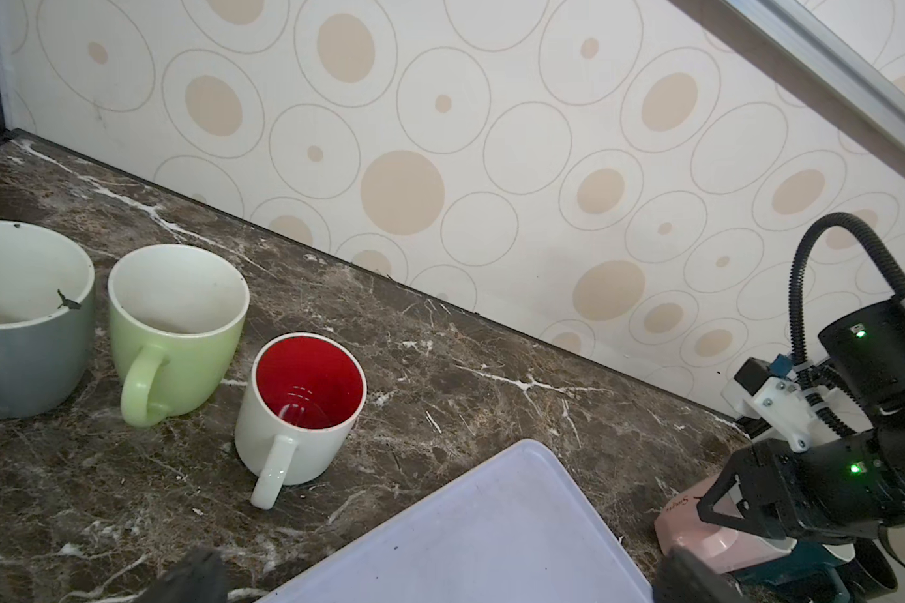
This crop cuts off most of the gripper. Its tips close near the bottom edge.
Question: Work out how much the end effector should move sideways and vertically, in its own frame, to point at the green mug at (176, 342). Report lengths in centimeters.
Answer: left 15.8, down 4.1

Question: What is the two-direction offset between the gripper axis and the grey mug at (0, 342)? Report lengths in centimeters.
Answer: left 22.8, down 2.2

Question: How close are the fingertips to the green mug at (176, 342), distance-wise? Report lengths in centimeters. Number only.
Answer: 24.2

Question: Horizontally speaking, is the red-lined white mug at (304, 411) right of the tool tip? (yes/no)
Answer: No.

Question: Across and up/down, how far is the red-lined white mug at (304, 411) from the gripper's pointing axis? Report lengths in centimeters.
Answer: left 11.3, down 14.7

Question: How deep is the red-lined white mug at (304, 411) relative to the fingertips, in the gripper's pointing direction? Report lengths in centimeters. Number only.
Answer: 25.6

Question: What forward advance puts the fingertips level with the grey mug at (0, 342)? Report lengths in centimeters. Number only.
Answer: 14.4

